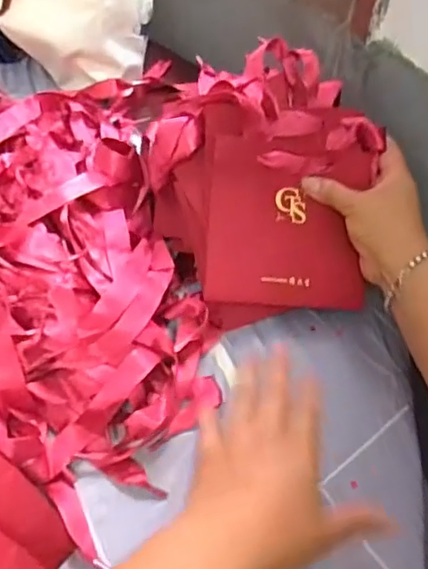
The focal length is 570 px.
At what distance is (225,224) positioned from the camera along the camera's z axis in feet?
1.598

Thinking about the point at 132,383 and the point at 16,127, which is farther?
the point at 16,127

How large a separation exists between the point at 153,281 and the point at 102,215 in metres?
0.094

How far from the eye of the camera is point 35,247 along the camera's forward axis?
455 millimetres

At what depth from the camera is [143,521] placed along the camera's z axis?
0.391m

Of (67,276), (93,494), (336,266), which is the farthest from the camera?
(336,266)

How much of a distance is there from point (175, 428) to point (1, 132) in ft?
1.154

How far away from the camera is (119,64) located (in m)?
0.704

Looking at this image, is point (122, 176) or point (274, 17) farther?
point (274, 17)

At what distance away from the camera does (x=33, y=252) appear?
0.452 m

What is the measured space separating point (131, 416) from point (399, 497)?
0.658 feet

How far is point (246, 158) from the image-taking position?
479 millimetres

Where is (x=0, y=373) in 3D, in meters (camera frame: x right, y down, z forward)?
(-0.151, 0.063, 0.412)

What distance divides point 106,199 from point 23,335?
0.525 ft

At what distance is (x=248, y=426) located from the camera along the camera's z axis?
38.0cm

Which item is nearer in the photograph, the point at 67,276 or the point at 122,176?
the point at 67,276

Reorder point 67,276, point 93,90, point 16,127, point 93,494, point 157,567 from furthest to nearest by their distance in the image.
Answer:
point 93,90
point 16,127
point 67,276
point 93,494
point 157,567

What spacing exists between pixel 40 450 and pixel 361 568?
0.234 metres

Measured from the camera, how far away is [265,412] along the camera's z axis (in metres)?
0.387

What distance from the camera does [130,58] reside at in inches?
28.02

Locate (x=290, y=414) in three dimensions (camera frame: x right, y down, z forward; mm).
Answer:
(51, 87, 378)

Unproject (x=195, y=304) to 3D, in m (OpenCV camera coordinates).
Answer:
(-0.015, 0.016, 0.474)
